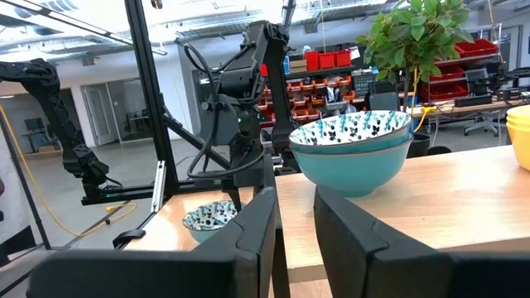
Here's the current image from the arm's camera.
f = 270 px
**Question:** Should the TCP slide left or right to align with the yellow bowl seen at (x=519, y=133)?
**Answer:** That's right.

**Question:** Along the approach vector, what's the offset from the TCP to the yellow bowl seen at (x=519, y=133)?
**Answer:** About 0.16 metres.

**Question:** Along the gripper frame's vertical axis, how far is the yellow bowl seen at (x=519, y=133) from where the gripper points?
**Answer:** The gripper should go 0.02 metres down.

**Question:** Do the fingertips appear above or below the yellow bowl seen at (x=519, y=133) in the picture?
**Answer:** In the picture, the fingertips are below the yellow bowl seen at (x=519, y=133).

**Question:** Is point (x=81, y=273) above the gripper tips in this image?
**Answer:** No.

